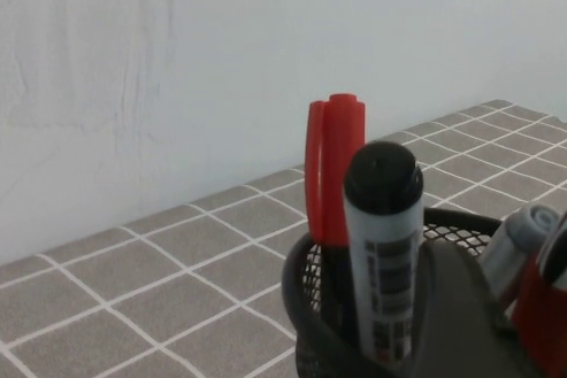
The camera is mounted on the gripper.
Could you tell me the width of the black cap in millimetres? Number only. 14
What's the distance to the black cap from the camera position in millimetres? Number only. 129
